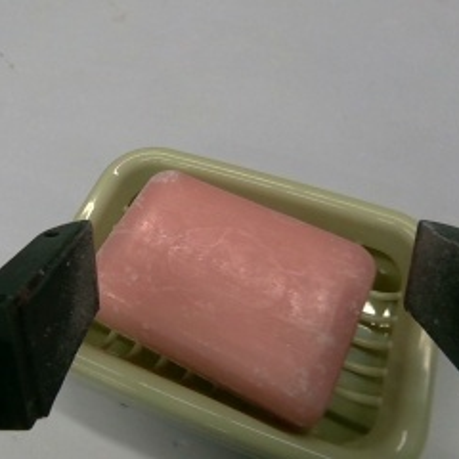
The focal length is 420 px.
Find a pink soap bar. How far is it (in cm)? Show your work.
Location: (236, 285)
Edges: (114, 229), (347, 346)
Size in the image = sqrt((347 - 114)**2 + (346 - 229)**2) = 261 px
Real size ~ 7.4 cm
Distance from the camera = focal length * real size / size in the image = 420 * 7.4 / 261 = 11.9 cm
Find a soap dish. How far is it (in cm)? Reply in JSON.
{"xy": [373, 423], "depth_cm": 11.4}
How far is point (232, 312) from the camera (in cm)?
11.2
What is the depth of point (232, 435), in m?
0.110
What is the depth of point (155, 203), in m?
0.129
